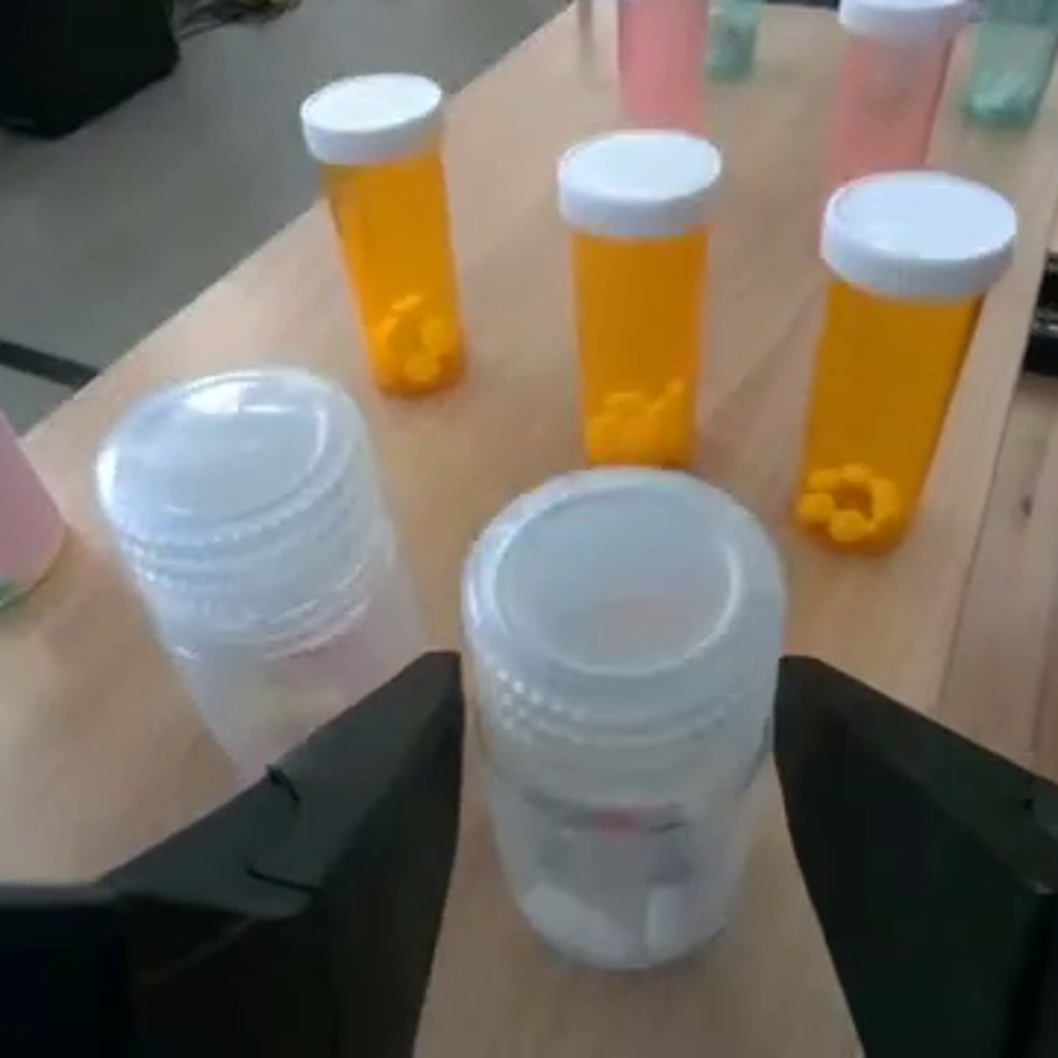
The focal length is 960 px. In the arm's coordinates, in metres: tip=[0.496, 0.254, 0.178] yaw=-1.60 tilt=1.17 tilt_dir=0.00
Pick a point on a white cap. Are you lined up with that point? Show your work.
White cap: pixel (918, 224)
Where the gripper would land, going straight down: (638, 703)
Offset right in the picture ≈ 0.045 m
Offset up in the picture ≈ 0.064 m
Picture right, in the arm's axes = (cos(yaw), sin(yaw)) = (cos(-1.60), sin(-1.60)) = (-0.029, -1.000)
Picture up, in the arm's axes = (-sin(yaw), cos(yaw)) = (1.000, -0.029)
Move = offset right × picture right + offset up × picture up = 0.045 × (-0.029, -1.000) + 0.064 × (1.000, -0.029) = (0.063, -0.047) m
Goal = tip + move = (0.496, 0.254) + (0.063, -0.047) = (0.559, 0.207) m
Distance to move = √(0.063² + (-0.047)²) = 0.079 m
Lined up (within 0.02 m)? 0.079 ≥ 0.02, so no
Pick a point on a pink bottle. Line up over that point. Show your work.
Pink bottle: pixel (665, 107)
Where the gripper would land, going straight down: (638, 703)
Offset right in the picture ≈ 0.021 m
Offset up in the picture ≈ 0.204 m
Picture right, in the arm's axes = (cos(yaw), sin(yaw)) = (cos(-1.60), sin(-1.60)) = (-0.029, -1.000)
Picture up, in the arm's axes = (-sin(yaw), cos(yaw)) = (1.000, -0.029)
Move = offset right × picture right + offset up × picture up = 0.021 × (-0.029, -1.000) + 0.204 × (1.000, -0.029) = (0.203, -0.027) m
Goal = tip + move = (0.496, 0.254) + (0.203, -0.027) = (0.699, 0.227) m
Distance to move = √(0.203² + (-0.027)²) = 0.205 m
Lined up before the move (within 0.02 m)? 0.205 ≥ 0.02, so no
